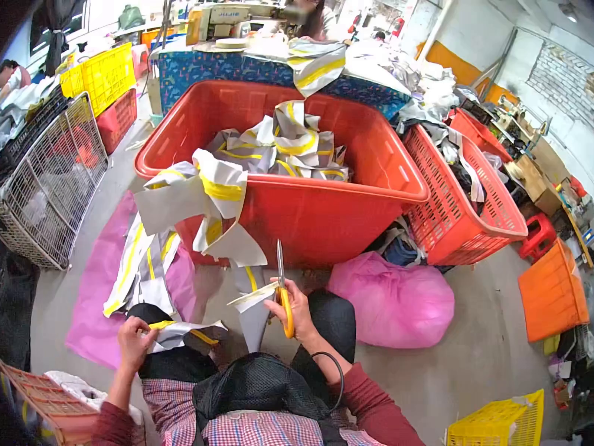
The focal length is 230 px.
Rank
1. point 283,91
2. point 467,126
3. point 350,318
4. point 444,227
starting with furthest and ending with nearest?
1. point 467,126
2. point 283,91
3. point 444,227
4. point 350,318

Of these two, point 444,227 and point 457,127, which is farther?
point 457,127

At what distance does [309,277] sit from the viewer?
0.97 meters

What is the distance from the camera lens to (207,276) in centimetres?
90.8

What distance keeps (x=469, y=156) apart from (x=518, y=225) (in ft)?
1.55

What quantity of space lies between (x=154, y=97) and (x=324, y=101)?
78.8 cm

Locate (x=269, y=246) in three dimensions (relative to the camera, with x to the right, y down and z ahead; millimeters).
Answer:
(-92, 78, 762)

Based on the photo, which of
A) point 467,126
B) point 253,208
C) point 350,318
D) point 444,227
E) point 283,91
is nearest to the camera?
point 350,318

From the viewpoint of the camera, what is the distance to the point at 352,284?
885 millimetres

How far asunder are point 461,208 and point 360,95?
62.8cm

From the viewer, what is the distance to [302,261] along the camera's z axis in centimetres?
88.7

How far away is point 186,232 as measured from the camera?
2.278ft

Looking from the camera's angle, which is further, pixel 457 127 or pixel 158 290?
pixel 457 127

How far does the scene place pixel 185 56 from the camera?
0.66m

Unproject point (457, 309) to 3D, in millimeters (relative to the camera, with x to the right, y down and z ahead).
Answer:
(985, 539, 1076)

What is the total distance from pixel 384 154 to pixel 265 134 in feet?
1.61

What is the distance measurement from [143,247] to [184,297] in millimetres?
309

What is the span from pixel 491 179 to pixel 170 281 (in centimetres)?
153.8

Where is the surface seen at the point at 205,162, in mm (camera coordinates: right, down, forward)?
(-195, -128, 446)

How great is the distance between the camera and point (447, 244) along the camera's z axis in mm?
699

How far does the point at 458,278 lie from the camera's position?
113.0 cm

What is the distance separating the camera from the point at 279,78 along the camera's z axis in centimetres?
81.5
